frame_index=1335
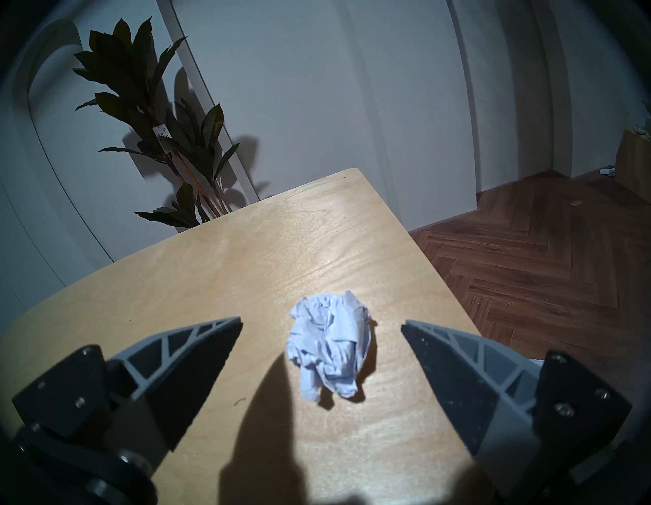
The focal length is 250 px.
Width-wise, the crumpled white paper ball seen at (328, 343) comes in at 39 millimetres.
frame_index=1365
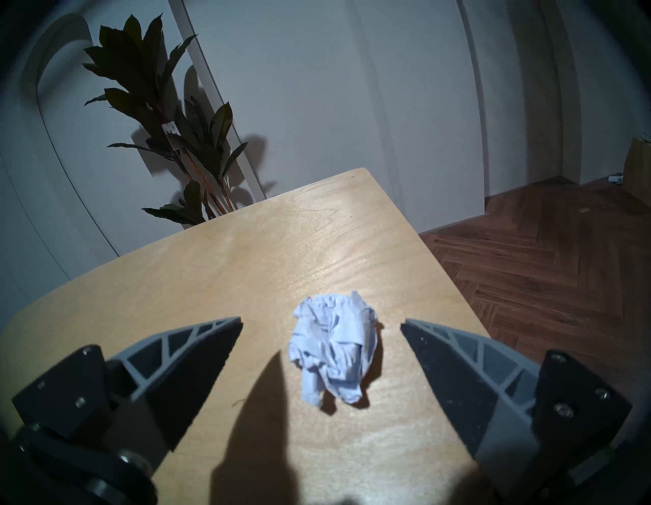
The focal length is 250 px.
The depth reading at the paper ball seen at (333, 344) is 103 millimetres.
